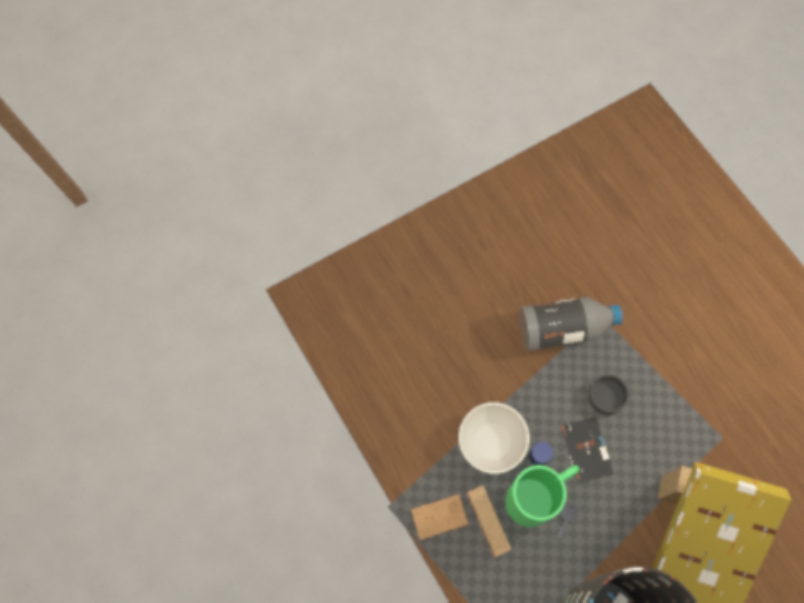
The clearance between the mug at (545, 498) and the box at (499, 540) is 0.020 m.
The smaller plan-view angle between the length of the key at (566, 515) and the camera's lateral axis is 62 degrees.
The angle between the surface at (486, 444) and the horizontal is 1 degree.
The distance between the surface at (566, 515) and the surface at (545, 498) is 0.037 m.
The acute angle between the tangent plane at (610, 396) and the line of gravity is 90 degrees.
